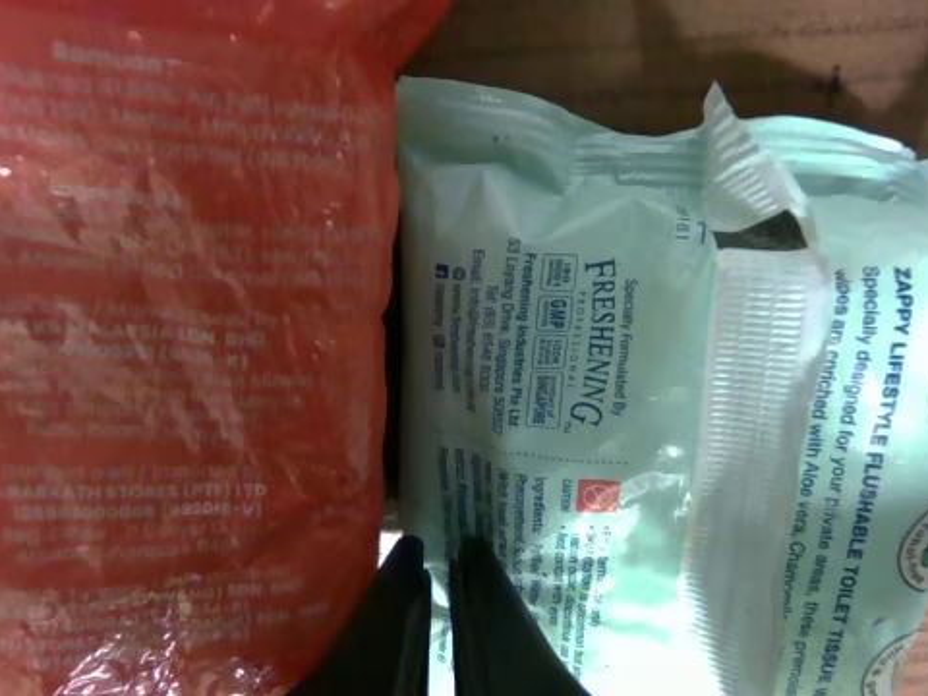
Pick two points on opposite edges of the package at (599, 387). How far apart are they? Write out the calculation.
True size ≈ 4.5 cm
Edge pixels: (405, 387), (805, 387)
Size in the image = 805 − 405 = 400 px
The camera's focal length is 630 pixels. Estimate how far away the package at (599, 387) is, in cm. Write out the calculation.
Distance = focal length × true size ÷ size in the image = 630 × 4.5 ÷ 400 = 7.1 cm
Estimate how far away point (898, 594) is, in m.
0.07
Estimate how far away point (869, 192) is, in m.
0.07
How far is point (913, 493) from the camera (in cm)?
6.7
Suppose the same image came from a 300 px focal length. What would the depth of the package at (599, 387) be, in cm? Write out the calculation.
Distance = focal length × true size ÷ size in the image = 300 × 4.5 ÷ 400 = 3.4 cm
